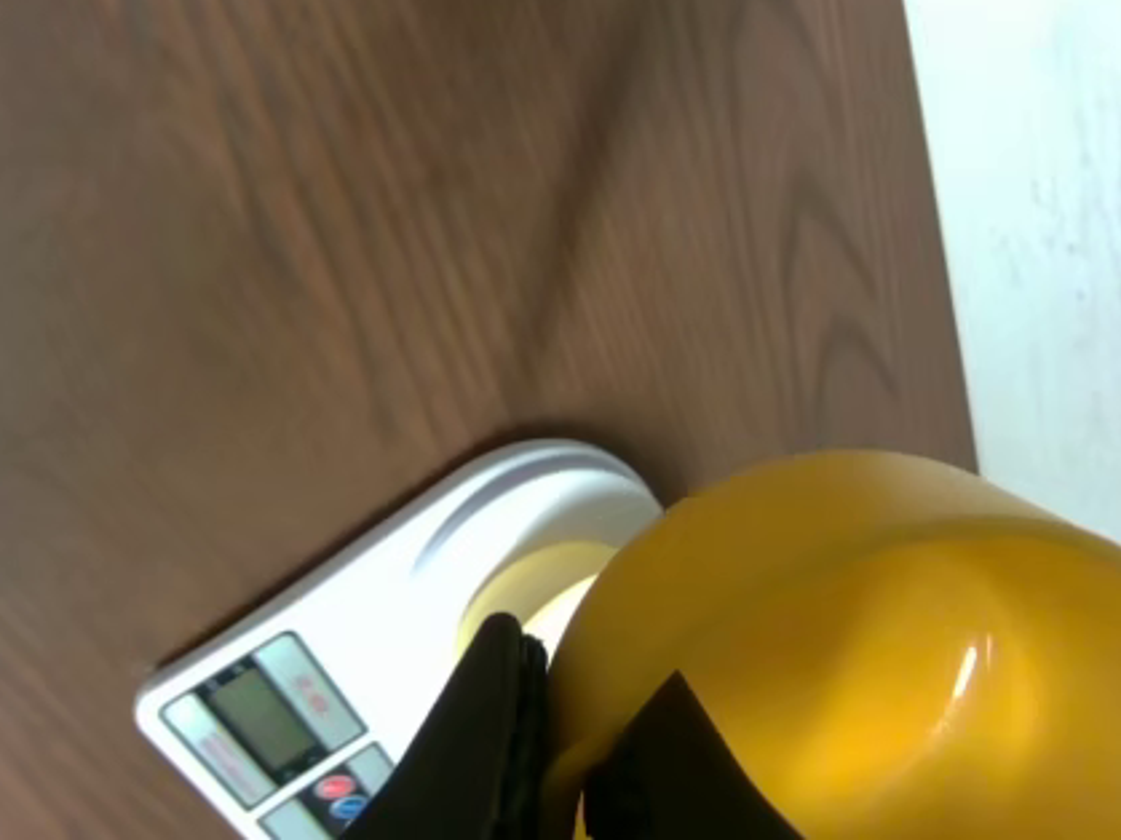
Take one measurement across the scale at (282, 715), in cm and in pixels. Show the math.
Actual span ≈ 20.7 cm
Edge pixels: (203, 793), (596, 449)
Span in pixels = sqrt((596 - 203)^2 + (793 - 449)^2) = 522 px
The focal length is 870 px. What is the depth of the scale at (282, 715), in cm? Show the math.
Distance from the camera = focal length * actual span / span in pixels = 870 * 20.7 / 522 = 34.5 cm
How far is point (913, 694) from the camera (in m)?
0.118
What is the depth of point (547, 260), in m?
0.371
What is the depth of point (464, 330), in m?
0.357
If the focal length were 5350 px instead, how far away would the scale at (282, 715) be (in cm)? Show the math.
Distance from the camera = focal length * actual span / span in pixels = 5350 * 20.7 / 522 = 212.2 cm
